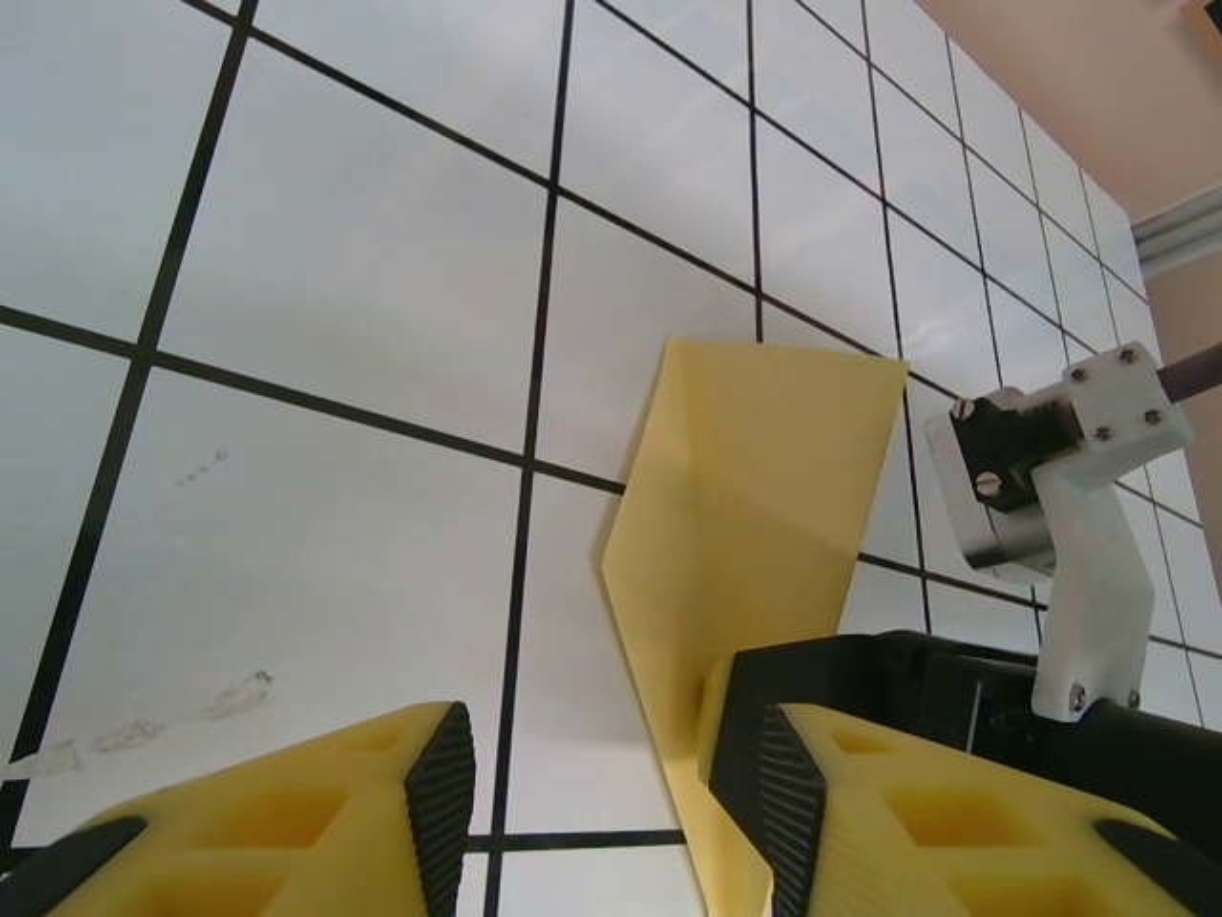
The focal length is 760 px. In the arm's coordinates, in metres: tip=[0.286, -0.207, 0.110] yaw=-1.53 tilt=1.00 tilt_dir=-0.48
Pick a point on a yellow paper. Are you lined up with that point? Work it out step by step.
Yellow paper: at (745, 507)
Where the gripper would land, going straight down: (336, 739)
Offset right in the image ≈ 0.134 m
Offset up in the image ≈ 0.079 m
Image right, in the arm's axes = (cos(yaw), sin(yaw)) = (cos(-1.53), sin(-1.53)) = (0.041, -0.999)
Image up, in the arm's axes = (-sin(yaw), cos(yaw)) = (0.999, 0.041)
Move = offset right · image right + offset up · image up = 0.134 · (0.041, -0.999) + 0.079 · (0.999, 0.041) = (0.084, -0.131) m
New position = tip + move = (0.286, -0.207) + (0.084, -0.131) = (0.370, -0.338) m
Distance to move = √(0.084² + (-0.131)²) = 0.156 m
Lined up (within 0.02 m)? 0.156 ≥ 0.02, so no
